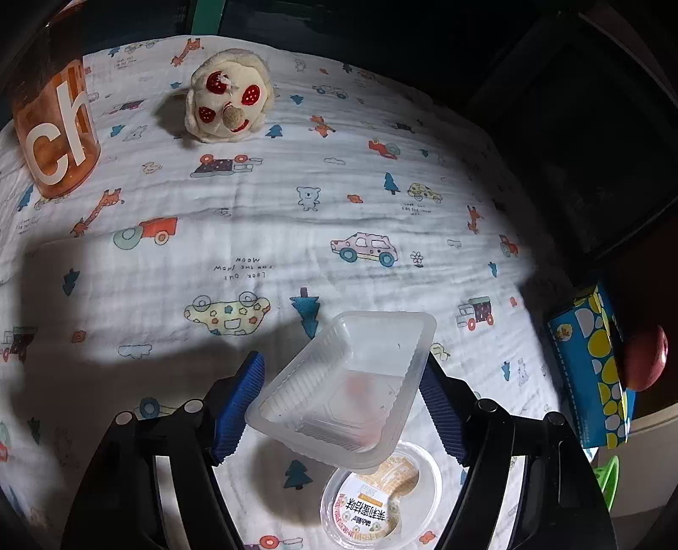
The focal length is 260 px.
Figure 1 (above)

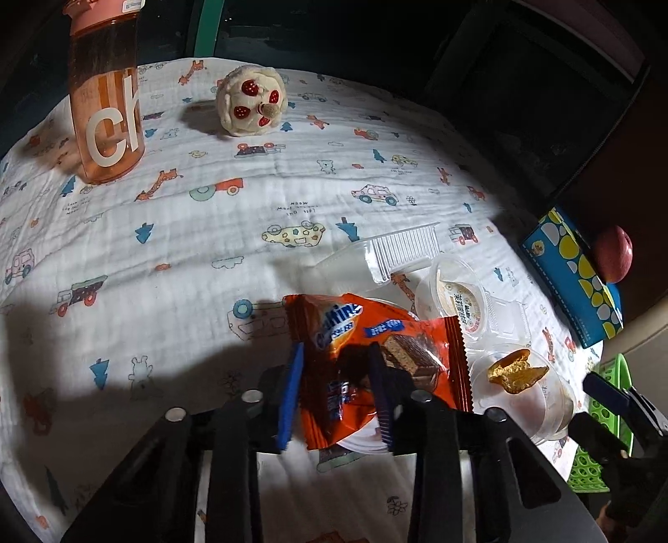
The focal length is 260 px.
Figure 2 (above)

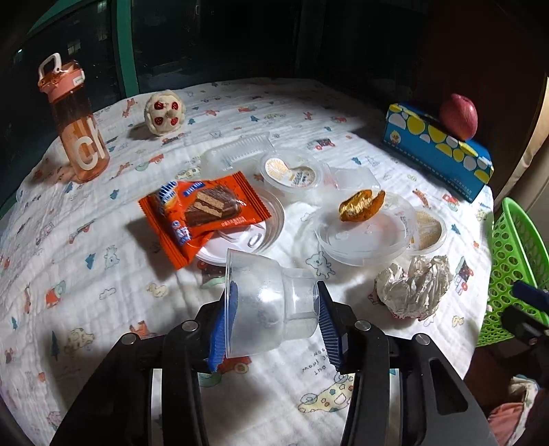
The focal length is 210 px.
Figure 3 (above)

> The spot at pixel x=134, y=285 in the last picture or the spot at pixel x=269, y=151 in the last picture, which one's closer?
The spot at pixel x=134, y=285 in the last picture sits closer.
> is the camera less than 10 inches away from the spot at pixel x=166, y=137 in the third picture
no
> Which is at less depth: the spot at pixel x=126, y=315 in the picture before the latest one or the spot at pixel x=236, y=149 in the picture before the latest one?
That's the spot at pixel x=126, y=315 in the picture before the latest one.
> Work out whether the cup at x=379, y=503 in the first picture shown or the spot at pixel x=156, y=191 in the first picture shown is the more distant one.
That's the spot at pixel x=156, y=191 in the first picture shown.
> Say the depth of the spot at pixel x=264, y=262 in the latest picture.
4.6 inches or so.
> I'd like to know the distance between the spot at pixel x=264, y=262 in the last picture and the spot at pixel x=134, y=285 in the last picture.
approx 5.2 inches
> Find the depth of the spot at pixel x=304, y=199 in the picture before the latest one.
Its depth is about 8.6 inches.
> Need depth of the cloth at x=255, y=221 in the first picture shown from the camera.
It's roughly 6.4 inches from the lens.
